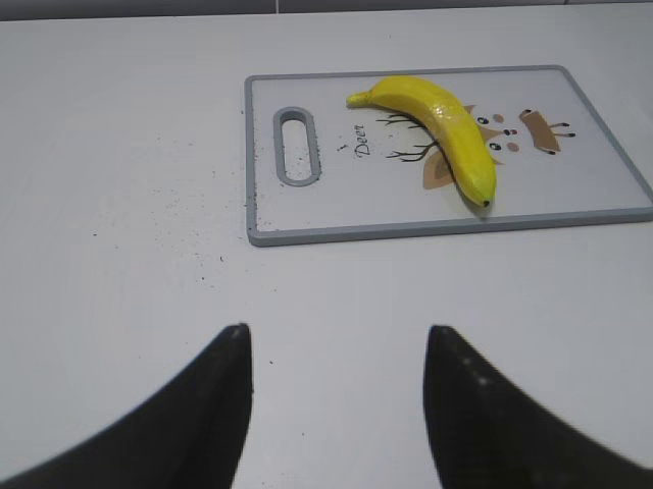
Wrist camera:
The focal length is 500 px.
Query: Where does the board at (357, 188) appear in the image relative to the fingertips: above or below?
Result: above
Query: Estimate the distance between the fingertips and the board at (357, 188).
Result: roughly 13.1 in
